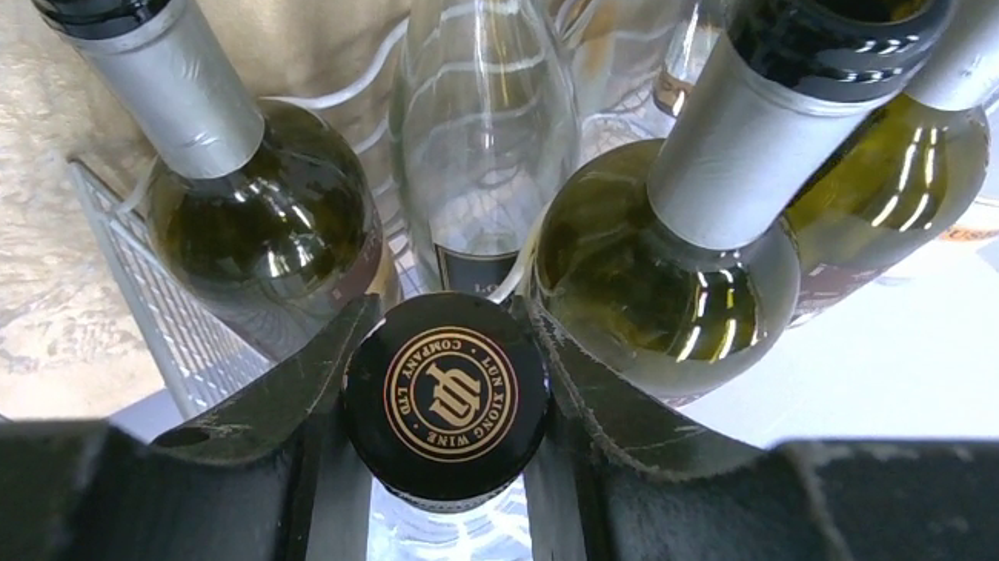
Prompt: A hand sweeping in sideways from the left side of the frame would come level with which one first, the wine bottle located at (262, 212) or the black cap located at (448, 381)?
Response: the wine bottle

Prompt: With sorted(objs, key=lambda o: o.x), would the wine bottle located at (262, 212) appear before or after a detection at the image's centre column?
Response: before

